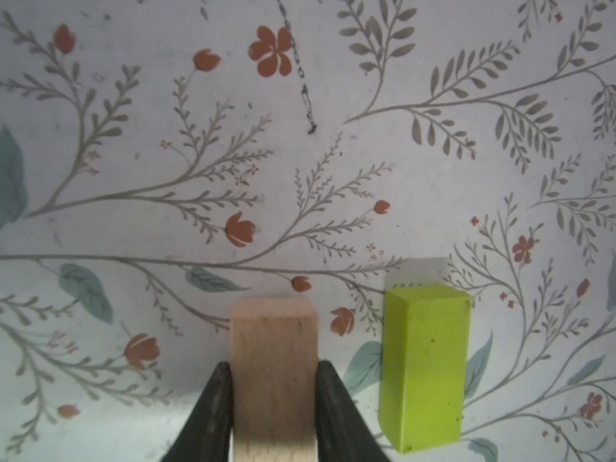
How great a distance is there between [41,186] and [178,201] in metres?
0.04

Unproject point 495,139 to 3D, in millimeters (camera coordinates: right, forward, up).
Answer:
(83, 127, 38)

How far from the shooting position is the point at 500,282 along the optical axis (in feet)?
0.45

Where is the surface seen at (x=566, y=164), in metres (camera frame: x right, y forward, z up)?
(0.124, 0.142, 0.030)

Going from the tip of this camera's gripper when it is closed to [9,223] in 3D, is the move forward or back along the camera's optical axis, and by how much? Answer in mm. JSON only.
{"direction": "back", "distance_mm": 23}

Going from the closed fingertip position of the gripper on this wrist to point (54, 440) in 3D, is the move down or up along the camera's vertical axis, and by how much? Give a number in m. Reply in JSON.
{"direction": "down", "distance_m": 0.019}

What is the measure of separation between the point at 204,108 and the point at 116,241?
0.170 ft

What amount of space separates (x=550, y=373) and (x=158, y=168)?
213 millimetres

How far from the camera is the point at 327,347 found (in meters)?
0.11

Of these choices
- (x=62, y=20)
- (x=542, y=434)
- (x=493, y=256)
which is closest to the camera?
(x=62, y=20)

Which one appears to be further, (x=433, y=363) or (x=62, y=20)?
(x=433, y=363)

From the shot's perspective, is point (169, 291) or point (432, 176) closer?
point (169, 291)

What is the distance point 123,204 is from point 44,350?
5.3cm

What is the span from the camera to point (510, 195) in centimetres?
13.3

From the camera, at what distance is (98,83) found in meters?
0.07

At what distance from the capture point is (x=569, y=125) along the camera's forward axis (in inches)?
5.49

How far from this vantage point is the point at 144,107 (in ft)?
0.26

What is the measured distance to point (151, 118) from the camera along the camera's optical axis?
8.1 cm

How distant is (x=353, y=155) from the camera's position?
0.11 metres

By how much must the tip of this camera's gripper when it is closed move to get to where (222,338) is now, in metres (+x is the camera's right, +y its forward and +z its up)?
(-0.021, 0.003, 0.011)

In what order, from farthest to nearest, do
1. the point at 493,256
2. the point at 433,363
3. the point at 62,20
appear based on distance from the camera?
1. the point at 493,256
2. the point at 433,363
3. the point at 62,20

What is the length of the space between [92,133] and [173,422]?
101 mm

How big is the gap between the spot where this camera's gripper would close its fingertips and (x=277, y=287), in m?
0.03

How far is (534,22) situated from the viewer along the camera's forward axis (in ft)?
0.41

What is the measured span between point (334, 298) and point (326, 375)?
0.098ft

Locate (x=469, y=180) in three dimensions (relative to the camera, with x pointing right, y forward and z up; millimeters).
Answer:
(71, 125, 21)

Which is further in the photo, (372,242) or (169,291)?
(372,242)
